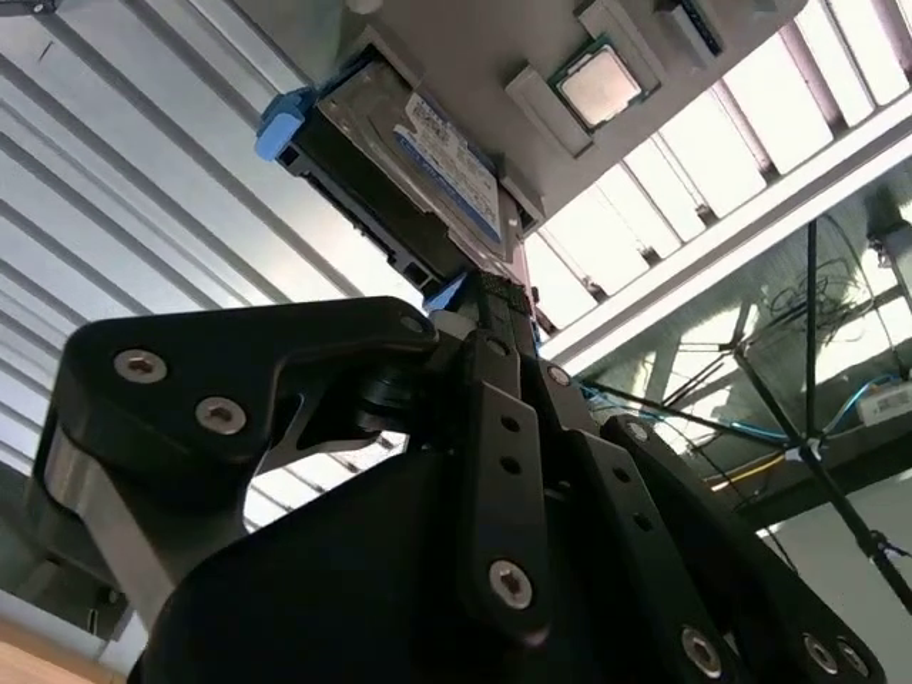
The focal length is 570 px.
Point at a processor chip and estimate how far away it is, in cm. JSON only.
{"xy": [600, 89], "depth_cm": 28.6}
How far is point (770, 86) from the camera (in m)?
0.300
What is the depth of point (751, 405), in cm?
146.2
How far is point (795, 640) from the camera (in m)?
0.077
